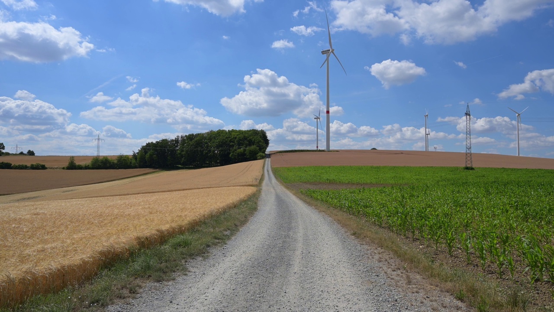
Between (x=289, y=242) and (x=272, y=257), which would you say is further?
(x=289, y=242)

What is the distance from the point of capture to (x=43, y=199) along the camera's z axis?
144 feet

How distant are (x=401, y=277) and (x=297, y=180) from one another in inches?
1815

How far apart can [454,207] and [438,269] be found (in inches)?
408

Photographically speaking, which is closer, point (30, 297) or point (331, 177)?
point (30, 297)

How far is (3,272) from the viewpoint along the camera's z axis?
639 cm

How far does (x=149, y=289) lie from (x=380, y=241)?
9.08 meters

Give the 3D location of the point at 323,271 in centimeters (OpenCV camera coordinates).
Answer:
(137, 344, 861)

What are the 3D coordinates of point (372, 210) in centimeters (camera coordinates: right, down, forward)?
(593, 337, 1802)

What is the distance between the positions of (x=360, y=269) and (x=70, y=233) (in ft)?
35.8

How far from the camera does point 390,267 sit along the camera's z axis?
9.24 metres

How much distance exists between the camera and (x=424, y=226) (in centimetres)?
1370

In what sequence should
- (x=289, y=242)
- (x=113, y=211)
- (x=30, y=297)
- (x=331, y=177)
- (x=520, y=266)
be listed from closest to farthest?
(x=30, y=297), (x=520, y=266), (x=289, y=242), (x=113, y=211), (x=331, y=177)

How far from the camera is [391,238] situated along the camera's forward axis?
1285 cm

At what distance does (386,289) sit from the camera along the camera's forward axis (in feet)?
24.1

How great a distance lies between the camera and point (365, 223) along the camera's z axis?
56.6ft

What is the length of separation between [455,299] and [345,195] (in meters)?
21.0

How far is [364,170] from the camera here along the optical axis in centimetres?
6931

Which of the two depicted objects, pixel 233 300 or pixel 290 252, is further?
pixel 290 252

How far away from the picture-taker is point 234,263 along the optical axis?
948cm

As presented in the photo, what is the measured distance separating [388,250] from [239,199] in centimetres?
1705

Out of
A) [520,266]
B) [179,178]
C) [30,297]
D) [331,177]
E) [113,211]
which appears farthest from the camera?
[179,178]

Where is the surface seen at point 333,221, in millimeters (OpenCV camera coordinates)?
(3499, 4093, 18109)
